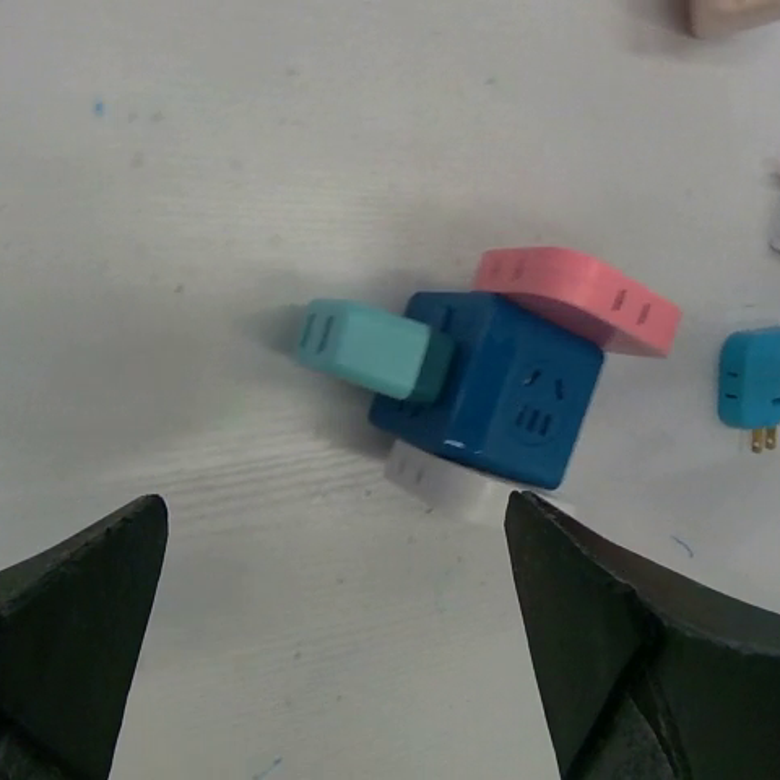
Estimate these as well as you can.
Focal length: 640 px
Making a two-panel strip of the white charger seen at 457,491 and the blue plug seen at 769,364 arranged as they are in the photo, which panel goes on the right, the white charger seen at 457,491 or the blue plug seen at 769,364?
A) the blue plug
B) the white charger
-> A
From the viewpoint of someone looking back toward the camera, is the white charger seen at 457,491 right of the blue plug seen at 769,364?
A) no
B) yes
-> B
If you index the photo as a matrix with rows counted from the top, does the white charger seen at 457,491 sit in a later row than the blue plug seen at 769,364?
A) no
B) yes
-> B
Suppose the white charger seen at 457,491 were placed in the blue plug seen at 769,364's spot. Would it appear larger in the camera image than it does now?
A) yes
B) no
-> B
Would the blue block seen at 509,413 be in the half of this photo touching the neighbouring image if the neighbour went on the left?
A) yes
B) no
-> B
